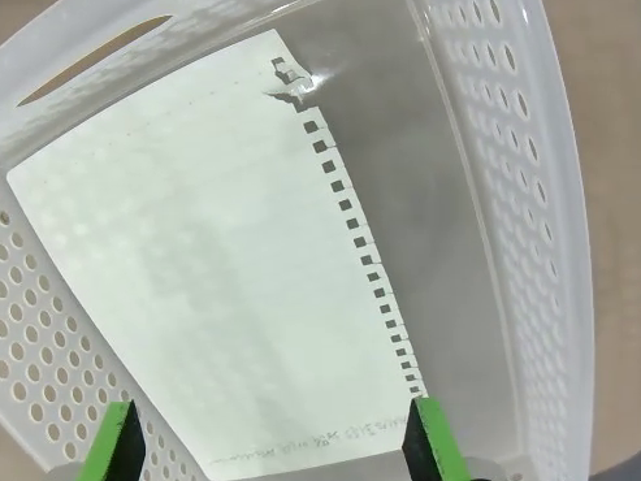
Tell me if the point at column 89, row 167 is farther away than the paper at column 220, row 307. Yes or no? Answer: No.
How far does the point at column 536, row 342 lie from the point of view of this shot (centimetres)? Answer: Its depth is about 17.1 centimetres.
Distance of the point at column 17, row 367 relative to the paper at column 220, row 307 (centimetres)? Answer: It's about 9.3 centimetres.
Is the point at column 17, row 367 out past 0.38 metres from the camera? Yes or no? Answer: No.
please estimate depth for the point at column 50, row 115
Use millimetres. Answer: 153 millimetres or so.
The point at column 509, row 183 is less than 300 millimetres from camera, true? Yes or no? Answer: Yes.
